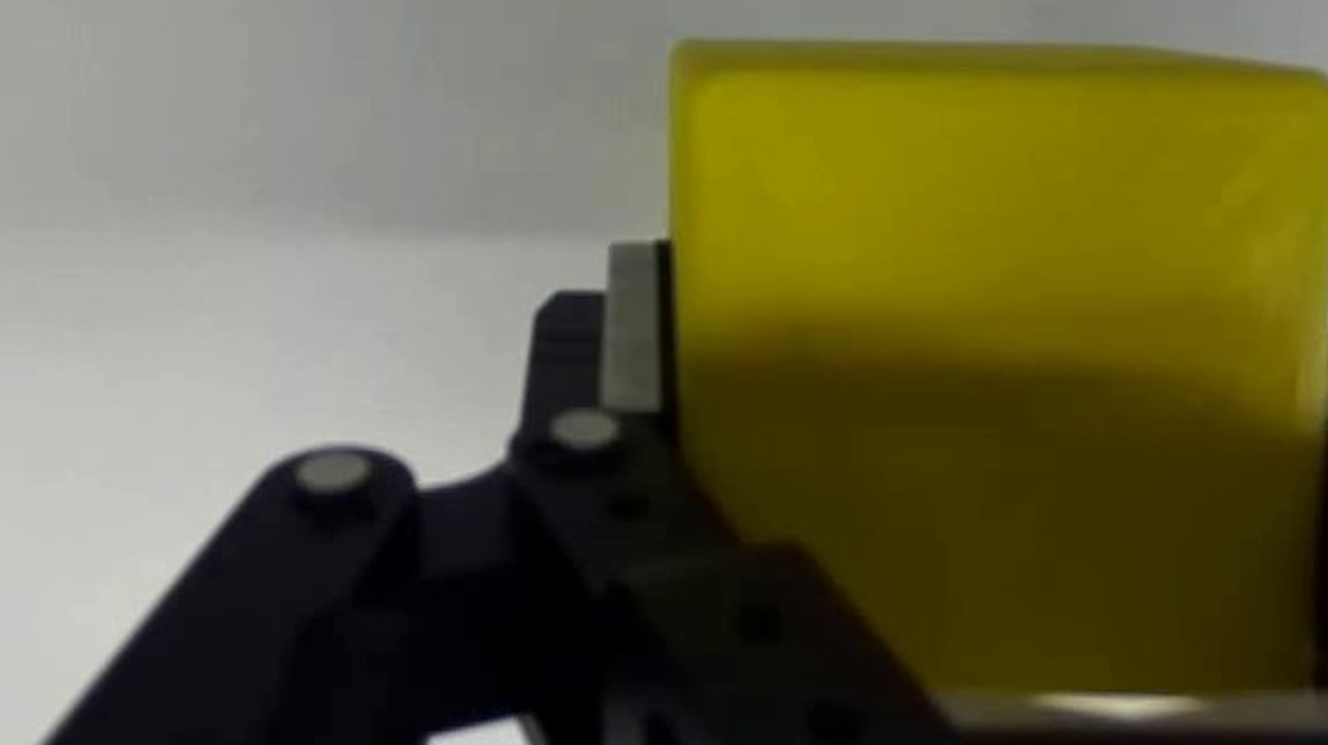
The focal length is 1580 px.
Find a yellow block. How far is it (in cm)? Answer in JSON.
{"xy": [993, 230], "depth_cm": 12.7}
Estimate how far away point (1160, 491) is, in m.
0.13
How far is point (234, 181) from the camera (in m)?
0.24
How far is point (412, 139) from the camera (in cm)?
23.7
